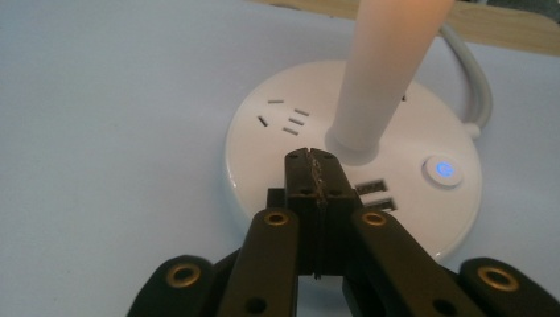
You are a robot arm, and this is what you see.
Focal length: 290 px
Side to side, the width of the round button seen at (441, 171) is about 17 millimetres.
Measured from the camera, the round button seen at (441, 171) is 126 millimetres away.
